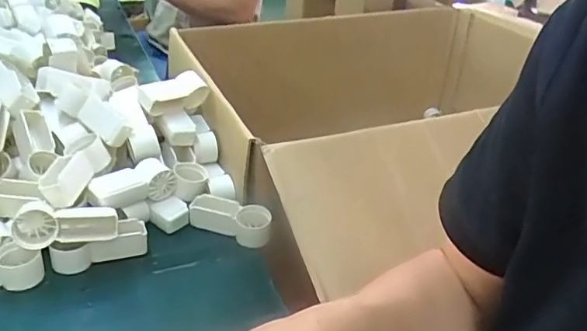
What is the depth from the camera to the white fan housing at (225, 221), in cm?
57.1
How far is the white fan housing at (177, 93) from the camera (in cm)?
61.5
